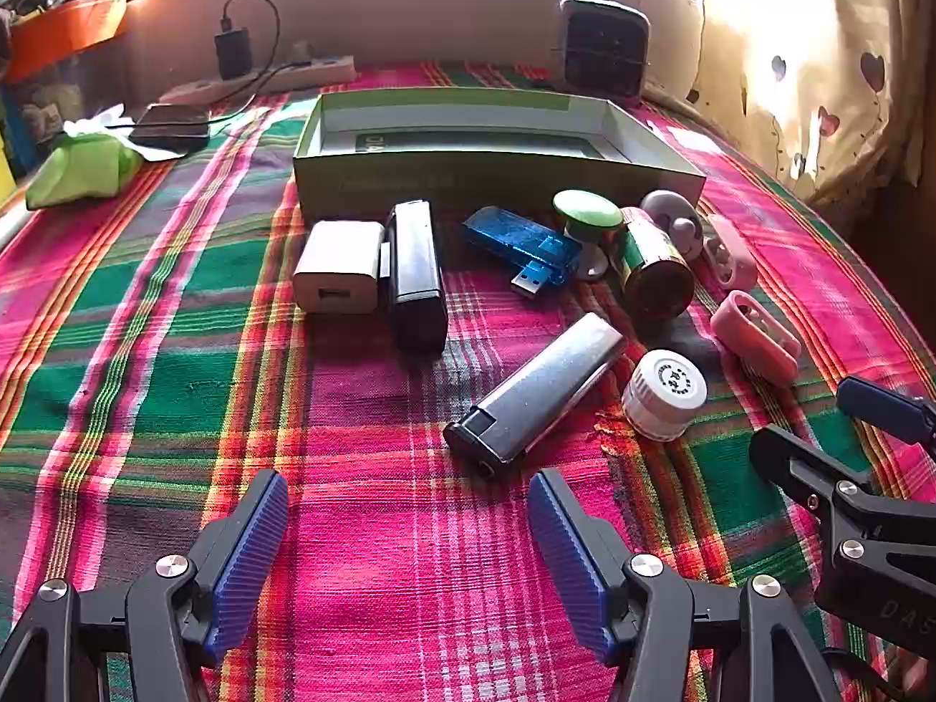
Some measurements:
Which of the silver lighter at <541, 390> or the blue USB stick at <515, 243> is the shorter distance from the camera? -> Pretty sure it's the silver lighter.
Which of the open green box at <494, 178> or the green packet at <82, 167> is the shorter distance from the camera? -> Pretty sure it's the open green box.
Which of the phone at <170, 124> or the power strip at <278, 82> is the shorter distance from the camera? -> Pretty sure it's the phone.
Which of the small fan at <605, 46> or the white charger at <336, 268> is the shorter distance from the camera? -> Pretty sure it's the white charger.
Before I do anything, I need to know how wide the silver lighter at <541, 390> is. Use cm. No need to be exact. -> Around 2 centimeters across.
